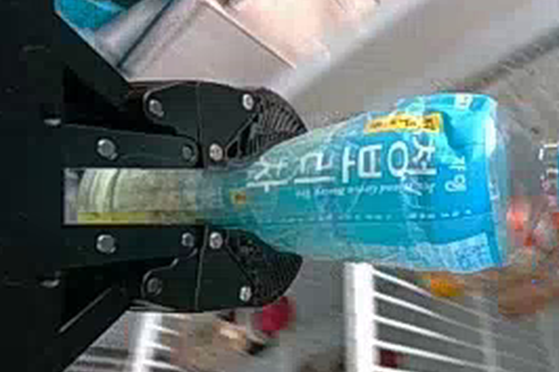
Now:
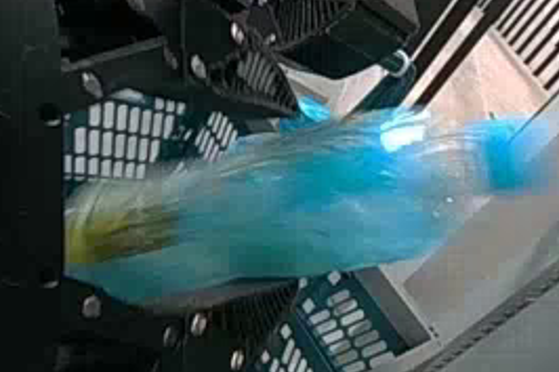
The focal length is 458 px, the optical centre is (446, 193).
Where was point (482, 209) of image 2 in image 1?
hidden
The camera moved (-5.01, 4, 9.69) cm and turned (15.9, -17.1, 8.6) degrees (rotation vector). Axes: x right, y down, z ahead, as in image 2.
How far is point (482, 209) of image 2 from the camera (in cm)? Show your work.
In image 1: hidden, so can't triangulate
Estimated depth ≈ 31.6 cm
